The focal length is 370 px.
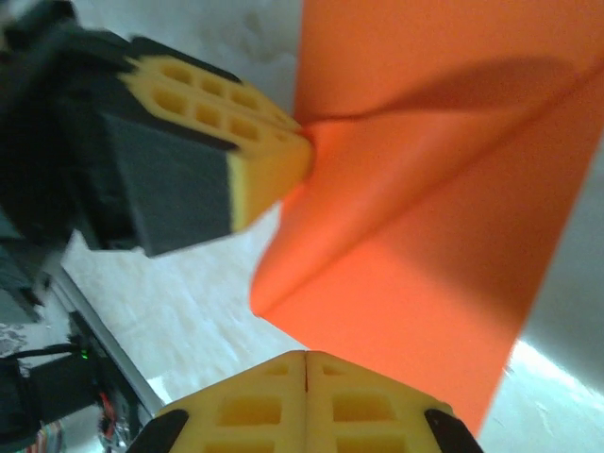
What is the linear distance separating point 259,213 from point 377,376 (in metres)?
0.071

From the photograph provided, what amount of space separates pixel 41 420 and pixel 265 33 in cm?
42.1

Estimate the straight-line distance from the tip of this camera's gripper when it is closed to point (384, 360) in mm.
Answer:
52

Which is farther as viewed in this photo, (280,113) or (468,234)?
(280,113)

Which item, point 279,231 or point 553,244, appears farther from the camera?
point 279,231

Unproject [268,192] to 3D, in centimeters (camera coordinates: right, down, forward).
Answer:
(-1.1, -1.3, 12.6)

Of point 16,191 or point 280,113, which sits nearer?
point 16,191

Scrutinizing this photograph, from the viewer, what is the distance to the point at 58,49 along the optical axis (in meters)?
0.105

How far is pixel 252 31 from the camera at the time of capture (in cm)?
15.5

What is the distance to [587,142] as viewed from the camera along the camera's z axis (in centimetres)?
8.3

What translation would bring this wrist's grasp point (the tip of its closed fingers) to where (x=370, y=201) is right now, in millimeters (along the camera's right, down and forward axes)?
(20, -44, 17)

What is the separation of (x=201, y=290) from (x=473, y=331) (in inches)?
6.33

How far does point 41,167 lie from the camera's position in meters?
0.097

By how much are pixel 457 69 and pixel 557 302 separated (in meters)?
0.066

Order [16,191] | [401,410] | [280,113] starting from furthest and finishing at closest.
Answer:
1. [280,113]
2. [16,191]
3. [401,410]

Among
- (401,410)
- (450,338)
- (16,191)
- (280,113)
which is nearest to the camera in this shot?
(401,410)

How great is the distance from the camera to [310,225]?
0.129 metres

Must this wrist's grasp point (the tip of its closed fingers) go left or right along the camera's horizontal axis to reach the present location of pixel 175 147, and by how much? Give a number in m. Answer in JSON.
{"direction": "left", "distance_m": 0.036}

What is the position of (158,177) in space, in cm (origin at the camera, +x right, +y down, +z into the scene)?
(-4.2, -1.5, 10.8)

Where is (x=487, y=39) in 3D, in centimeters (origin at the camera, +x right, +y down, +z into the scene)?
(4.7, -4.9, 9.3)

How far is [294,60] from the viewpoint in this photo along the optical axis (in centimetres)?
14.1

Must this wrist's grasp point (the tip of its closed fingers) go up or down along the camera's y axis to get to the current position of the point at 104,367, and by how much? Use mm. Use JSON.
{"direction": "down", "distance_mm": 111}

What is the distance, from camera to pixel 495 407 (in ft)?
0.354

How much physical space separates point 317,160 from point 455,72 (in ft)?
0.182

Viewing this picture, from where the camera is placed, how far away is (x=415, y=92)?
109 mm

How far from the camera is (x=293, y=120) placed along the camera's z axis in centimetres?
13.8

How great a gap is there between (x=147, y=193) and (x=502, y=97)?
0.334 ft
